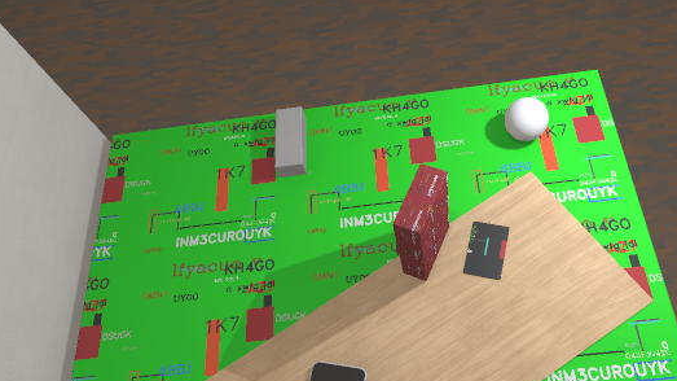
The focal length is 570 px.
What's the spatial distance between the ball at x=526, y=118 and the box at x=422, y=222?
A. 13.7 cm
B. 28.6 cm
C. 6.5 cm
B. 28.6 cm
What's the camera depth reading for the ball at x=526, y=118?
A. 51.6 cm
B. 85.5 cm
B. 85.5 cm
With the spot at pixel x=422, y=214 as zero, what's the depth of the spot at pixel x=491, y=69?
A. 78.5 cm
B. 148.6 cm
C. 41.5 cm
D. 281.3 cm
B. 148.6 cm
How far back from the lens is the box at x=422, y=222?
A. 101.4 cm
B. 31.6 cm
C. 68.8 cm
D. 46.6 cm
C. 68.8 cm
Determine whether the spot at pixel x=307, y=93 is positioned farther from the camera than the spot at pixel x=405, y=257.
A. No
B. Yes
B. Yes
